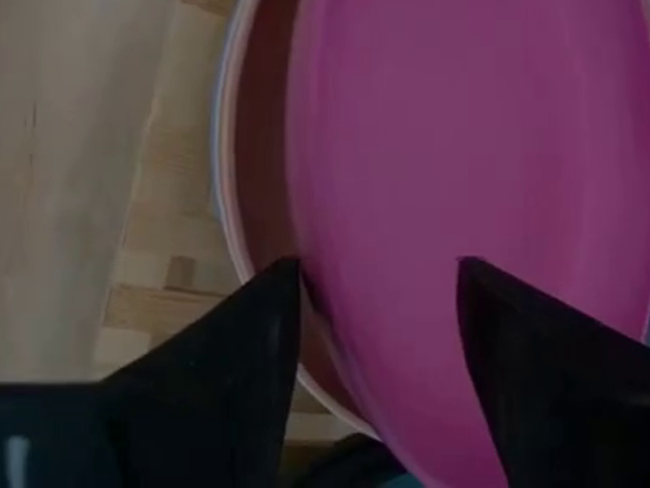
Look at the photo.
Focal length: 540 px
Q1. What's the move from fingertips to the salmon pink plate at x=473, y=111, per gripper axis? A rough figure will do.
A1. 0.04 metres right, 0.02 metres up, 0.09 metres forward

